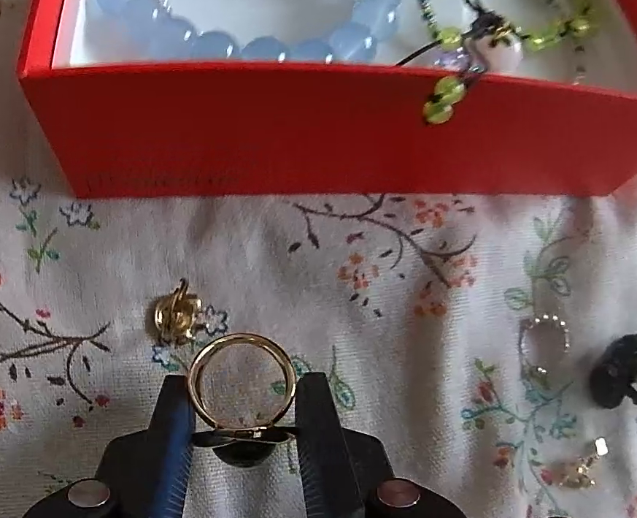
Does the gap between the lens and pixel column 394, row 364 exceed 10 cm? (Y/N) Y
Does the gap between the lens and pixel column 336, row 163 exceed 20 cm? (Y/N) N
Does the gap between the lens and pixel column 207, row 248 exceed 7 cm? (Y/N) Y
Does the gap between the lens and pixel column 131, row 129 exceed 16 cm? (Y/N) N
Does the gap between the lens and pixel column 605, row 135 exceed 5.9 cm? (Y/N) Y
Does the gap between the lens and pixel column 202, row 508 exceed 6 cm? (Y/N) Y
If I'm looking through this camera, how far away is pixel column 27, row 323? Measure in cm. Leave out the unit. 12.3
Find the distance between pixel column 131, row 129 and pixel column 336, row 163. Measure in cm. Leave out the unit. 5.2
